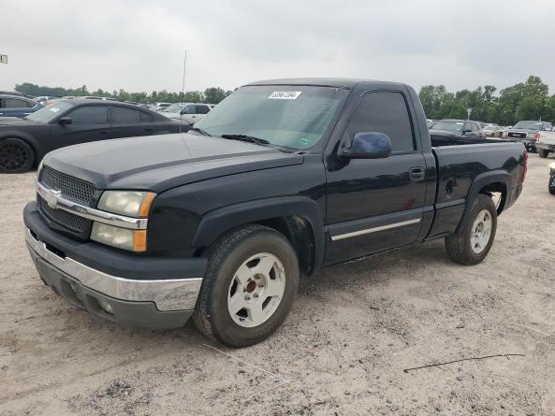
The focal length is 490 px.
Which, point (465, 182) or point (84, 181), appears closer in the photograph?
point (84, 181)

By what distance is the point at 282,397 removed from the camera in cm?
271

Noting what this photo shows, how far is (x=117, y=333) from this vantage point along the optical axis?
130 inches

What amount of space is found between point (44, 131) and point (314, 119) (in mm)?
7377

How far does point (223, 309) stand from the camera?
2.96 metres

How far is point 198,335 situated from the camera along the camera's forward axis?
132 inches

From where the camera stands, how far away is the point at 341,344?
10.9 ft

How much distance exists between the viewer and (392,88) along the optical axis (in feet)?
13.6

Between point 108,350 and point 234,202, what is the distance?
1.25 m

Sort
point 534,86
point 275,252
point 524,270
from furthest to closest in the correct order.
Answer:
point 534,86
point 524,270
point 275,252

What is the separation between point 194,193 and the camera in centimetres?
275

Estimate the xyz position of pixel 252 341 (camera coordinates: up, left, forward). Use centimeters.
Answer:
(-88, 17, 320)

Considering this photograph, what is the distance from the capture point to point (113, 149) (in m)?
3.37

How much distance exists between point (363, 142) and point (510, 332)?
5.98 feet

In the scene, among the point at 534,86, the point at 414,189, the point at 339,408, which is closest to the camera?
the point at 339,408

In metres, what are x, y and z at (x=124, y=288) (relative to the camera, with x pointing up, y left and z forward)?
(-0.43, 0.83, 2.63)

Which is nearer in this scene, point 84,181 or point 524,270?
point 84,181

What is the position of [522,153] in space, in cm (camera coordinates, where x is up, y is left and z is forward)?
(63, -283, 562)

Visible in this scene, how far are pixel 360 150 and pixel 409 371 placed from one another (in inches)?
58.9

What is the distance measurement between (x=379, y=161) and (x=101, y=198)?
2.11m

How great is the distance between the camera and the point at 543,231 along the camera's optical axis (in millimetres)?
7031

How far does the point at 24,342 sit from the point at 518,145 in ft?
17.5

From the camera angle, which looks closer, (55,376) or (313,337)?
(55,376)
